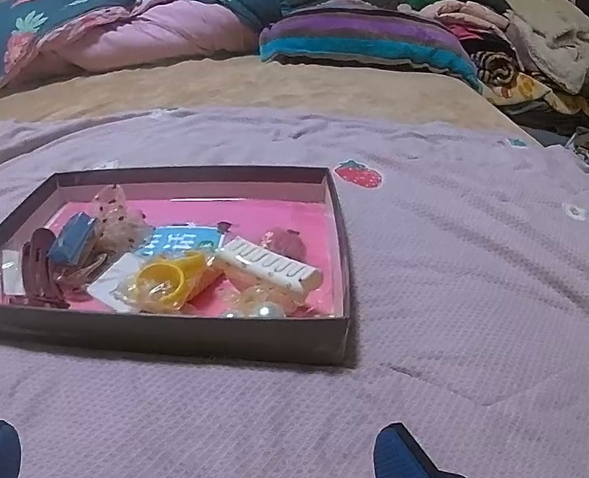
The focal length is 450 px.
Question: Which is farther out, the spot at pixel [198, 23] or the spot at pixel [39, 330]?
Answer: It would be the spot at pixel [198, 23].

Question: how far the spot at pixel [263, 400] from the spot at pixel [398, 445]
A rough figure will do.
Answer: I'd say 161 mm.

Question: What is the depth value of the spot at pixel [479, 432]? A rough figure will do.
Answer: 230 mm or so.

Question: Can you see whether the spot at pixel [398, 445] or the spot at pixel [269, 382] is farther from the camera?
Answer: The more distant is the spot at pixel [269, 382].

